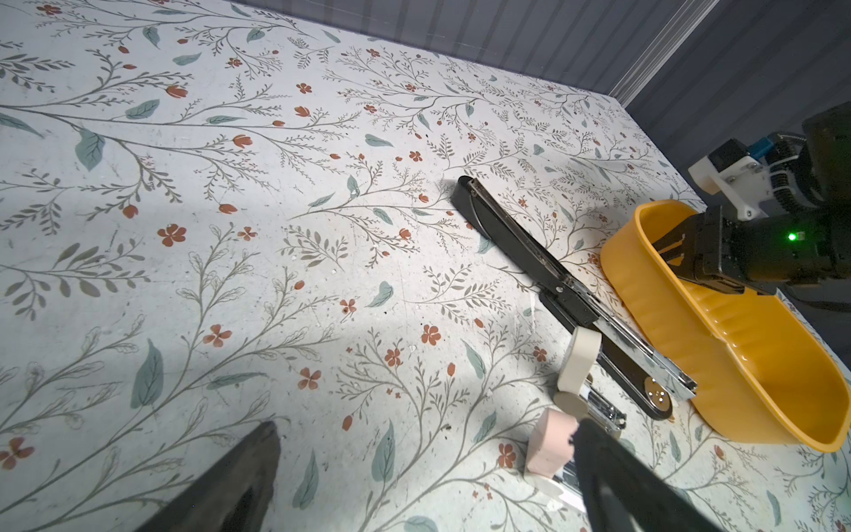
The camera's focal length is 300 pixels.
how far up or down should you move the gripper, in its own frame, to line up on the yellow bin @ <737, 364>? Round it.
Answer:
Down 0.10 m.
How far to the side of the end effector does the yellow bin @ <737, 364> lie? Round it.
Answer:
Right 0.27 m.
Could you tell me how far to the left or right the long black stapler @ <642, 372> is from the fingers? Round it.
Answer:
Right 0.21 m.
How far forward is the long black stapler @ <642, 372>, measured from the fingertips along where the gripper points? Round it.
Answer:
About 0.15 m.
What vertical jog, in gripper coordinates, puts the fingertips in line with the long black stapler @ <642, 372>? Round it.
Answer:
Down 0.12 m.
